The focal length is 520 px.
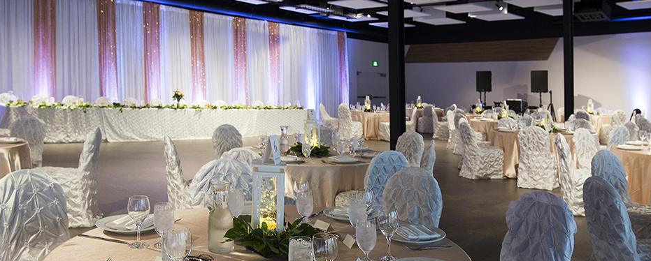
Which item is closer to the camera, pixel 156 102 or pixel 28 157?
pixel 28 157

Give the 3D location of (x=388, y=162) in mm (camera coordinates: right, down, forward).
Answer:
(422, 212, 3469)

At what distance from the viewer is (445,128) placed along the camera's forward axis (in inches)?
515

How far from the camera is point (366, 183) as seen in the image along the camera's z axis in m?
3.52

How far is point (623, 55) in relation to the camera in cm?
1509

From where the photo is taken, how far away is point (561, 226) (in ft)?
6.71

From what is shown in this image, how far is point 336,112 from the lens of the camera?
1882 centimetres

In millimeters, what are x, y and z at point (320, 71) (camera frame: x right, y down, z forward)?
(-172, -2085, 18113)

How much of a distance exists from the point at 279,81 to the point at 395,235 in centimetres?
1509

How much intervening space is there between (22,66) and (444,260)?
1196cm

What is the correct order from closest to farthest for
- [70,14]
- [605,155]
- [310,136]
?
[605,155] → [310,136] → [70,14]

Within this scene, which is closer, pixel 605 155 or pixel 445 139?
pixel 605 155

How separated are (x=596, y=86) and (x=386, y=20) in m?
6.63

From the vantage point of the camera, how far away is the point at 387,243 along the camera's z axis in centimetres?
191

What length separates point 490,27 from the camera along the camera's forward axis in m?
17.4

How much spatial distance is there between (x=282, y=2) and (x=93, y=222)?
9.69m

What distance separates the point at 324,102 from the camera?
1837 cm

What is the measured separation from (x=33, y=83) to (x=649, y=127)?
11.9m

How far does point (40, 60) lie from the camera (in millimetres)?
11558

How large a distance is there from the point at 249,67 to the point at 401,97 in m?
10.3

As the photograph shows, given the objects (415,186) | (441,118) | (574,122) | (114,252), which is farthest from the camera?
(441,118)

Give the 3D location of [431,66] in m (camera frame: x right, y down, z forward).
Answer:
(3.89, -2.36, 18.95)

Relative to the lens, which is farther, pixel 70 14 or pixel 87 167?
pixel 70 14
